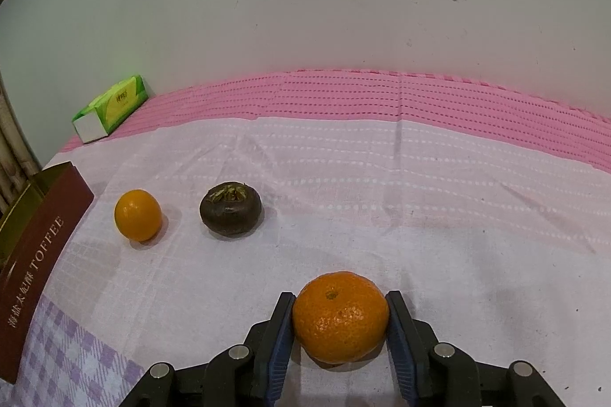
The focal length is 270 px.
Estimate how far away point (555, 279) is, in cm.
12.3
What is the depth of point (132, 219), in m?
0.139
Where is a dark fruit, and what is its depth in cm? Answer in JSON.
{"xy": [231, 208], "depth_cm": 14.7}
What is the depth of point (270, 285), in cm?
13.5
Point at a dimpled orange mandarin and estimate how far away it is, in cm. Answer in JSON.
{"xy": [339, 312], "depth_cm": 9.4}
